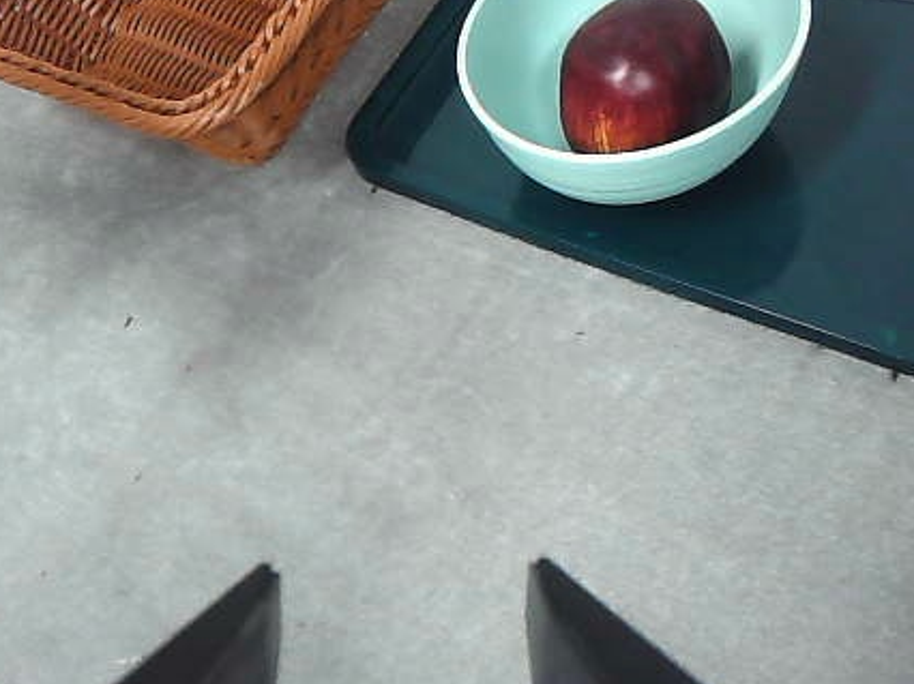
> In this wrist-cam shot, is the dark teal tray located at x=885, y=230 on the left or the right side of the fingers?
right
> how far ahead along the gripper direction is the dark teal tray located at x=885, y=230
approximately 0.22 metres
